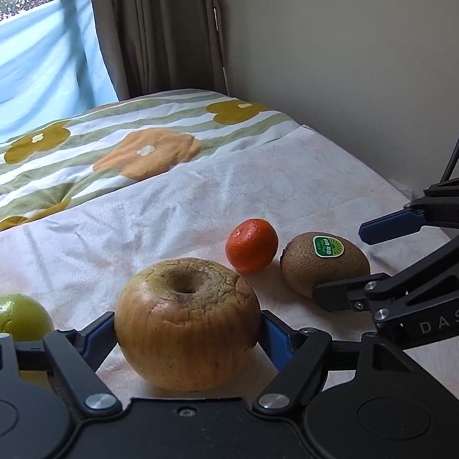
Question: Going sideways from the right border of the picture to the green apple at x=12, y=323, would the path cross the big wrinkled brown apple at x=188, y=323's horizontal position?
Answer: yes

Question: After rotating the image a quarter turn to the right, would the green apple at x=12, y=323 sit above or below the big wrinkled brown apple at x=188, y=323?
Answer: above

